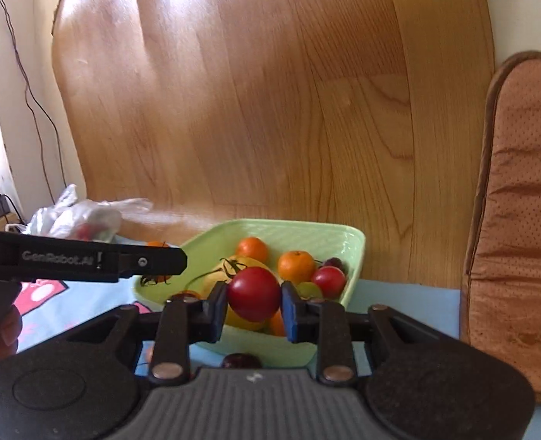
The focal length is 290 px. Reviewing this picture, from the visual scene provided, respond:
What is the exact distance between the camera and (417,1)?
0.524 feet

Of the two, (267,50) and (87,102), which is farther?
(87,102)

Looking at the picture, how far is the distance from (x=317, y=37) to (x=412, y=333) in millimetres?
242

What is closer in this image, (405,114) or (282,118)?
(405,114)

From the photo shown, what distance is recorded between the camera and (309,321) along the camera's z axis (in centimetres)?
9.4

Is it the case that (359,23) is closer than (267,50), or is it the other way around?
(359,23)

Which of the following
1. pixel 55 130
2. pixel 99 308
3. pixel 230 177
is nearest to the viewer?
pixel 99 308

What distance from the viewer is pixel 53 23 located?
1.309ft

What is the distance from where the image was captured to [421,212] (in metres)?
0.261

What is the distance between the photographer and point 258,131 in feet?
0.994

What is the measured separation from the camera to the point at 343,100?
24.4 cm

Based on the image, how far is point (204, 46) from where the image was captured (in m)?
0.275

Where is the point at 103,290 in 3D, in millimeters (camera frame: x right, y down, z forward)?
(-194, 83, 291)

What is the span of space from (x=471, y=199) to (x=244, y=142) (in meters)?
0.248

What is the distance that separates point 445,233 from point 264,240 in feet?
0.636

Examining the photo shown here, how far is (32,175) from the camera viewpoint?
546mm

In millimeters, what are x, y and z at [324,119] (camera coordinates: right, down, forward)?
(53, -97, 264)

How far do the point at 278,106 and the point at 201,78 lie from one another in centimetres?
10.2

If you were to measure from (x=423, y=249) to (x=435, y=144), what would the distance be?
10.7cm

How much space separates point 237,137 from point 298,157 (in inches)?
2.90

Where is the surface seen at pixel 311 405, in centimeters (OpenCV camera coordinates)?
(0.8, 3.5, 4.6)

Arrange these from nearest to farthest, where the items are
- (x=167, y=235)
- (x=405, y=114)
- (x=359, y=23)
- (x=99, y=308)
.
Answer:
(x=359, y=23) < (x=405, y=114) < (x=99, y=308) < (x=167, y=235)

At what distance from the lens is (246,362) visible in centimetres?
16.5
